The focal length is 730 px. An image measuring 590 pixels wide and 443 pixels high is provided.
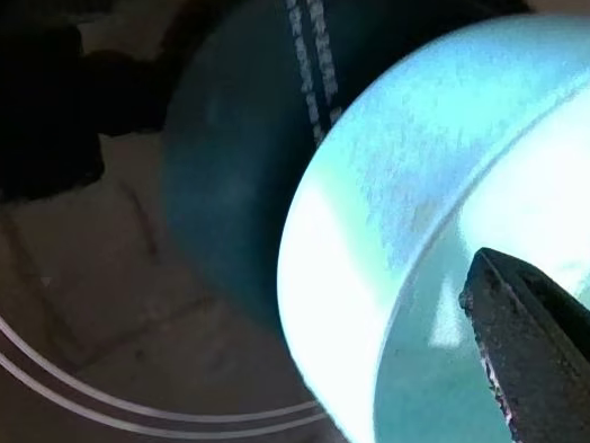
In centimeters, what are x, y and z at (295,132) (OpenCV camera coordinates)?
(-0.1, -2.0, 17.4)

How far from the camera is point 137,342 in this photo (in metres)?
0.175

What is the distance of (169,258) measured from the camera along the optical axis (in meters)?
0.170

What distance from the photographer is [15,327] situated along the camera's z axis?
0.156 metres

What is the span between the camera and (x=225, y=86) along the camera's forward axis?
16.1cm

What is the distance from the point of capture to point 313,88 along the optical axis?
0.566 ft

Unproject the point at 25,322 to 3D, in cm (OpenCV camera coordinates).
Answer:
(-6.0, 2.2, 15.7)

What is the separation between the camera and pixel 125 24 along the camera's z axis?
144mm

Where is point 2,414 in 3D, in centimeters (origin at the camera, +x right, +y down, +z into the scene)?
(-6.9, 4.6, 16.3)

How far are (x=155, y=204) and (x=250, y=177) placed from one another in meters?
0.024

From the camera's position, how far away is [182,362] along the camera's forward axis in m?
0.184

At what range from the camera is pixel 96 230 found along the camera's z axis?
0.157 metres

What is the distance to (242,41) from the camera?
0.159 m
